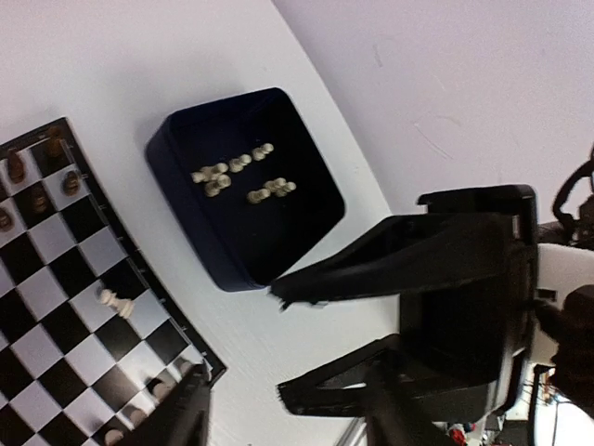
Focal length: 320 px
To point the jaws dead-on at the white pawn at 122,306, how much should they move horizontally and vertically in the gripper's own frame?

Left by 13.7 cm / down by 7.7 cm.

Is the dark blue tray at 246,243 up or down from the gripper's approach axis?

Down.

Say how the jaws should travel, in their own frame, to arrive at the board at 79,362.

Left by 16.3 cm / down by 9.7 cm / forward by 6.3 cm.

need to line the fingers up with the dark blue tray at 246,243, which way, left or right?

Left.

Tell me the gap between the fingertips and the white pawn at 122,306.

19.5 cm.

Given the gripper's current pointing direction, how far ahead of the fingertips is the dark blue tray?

24.3 cm.

